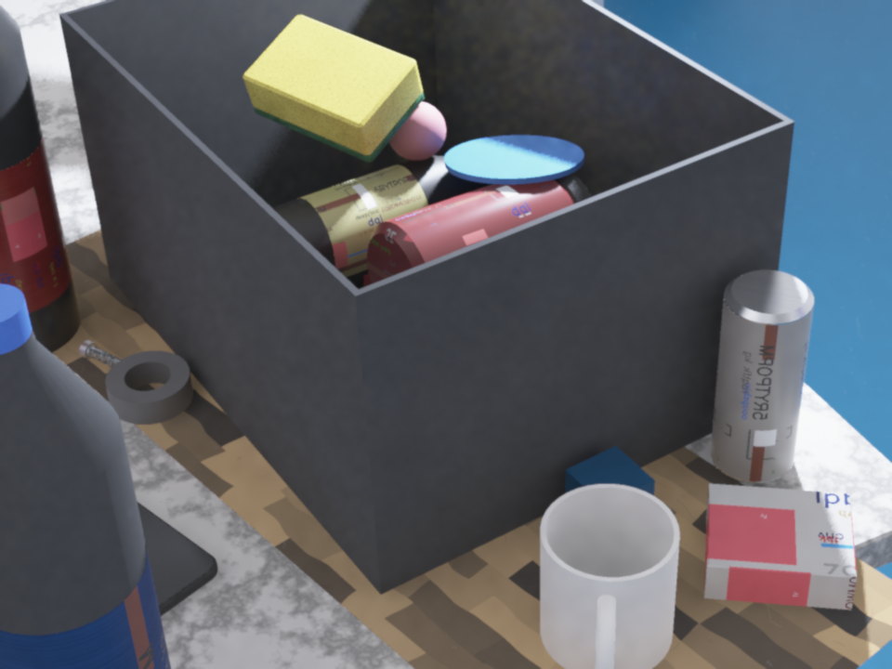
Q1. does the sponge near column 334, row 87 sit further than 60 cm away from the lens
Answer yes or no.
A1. Yes

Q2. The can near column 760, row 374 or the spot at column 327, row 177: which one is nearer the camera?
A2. can near column 760, row 374

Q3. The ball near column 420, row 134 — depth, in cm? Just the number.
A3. 110

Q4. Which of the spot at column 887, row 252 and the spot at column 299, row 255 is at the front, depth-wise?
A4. spot at column 299, row 255

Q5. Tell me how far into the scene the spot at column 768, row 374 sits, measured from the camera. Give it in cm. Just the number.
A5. 98

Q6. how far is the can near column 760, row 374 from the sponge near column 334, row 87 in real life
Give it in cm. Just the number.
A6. 33

